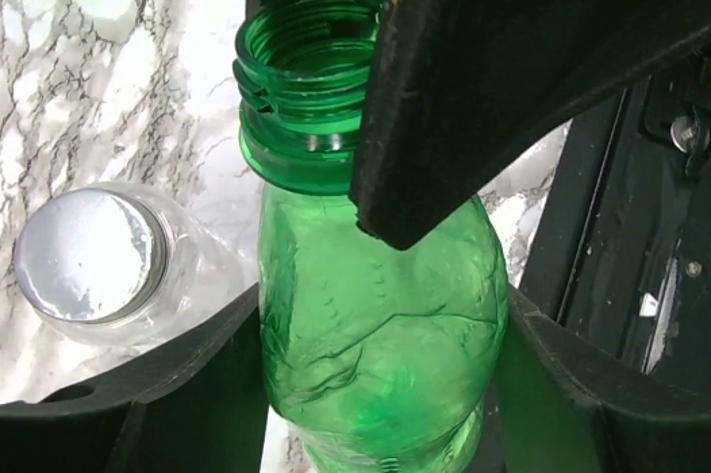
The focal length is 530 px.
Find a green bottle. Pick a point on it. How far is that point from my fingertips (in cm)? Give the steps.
Where the fingertips would meet: pixel (386, 293), depth ≈ 14.9 cm
Green bottle: pixel (383, 335), depth ≈ 9.9 cm
Forward = object depth - fingertip depth = 9.9 - 14.9 = -5.0 cm
Right of the fingertips ≈ 0.1 cm
Down from the fingertips ≈ 0.2 cm
Distance = √(forward² + right² + down²) = √((-5.0)² + 0.1² + 0.2²) = 5.0 cm
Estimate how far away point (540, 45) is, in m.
0.060
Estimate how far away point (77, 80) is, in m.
0.340
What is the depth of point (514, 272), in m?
0.354
